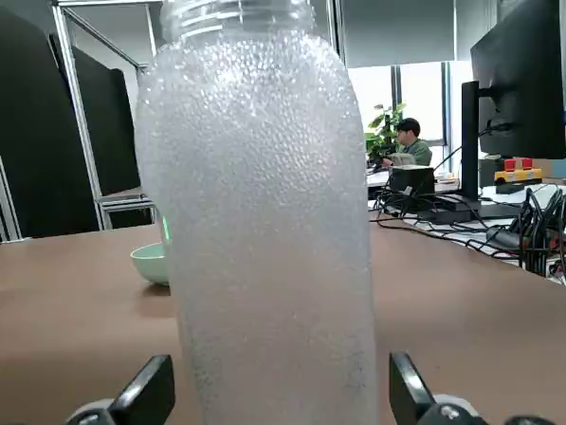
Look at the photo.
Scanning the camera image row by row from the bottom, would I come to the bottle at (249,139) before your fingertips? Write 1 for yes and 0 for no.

0

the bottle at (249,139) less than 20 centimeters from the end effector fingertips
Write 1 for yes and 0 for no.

1

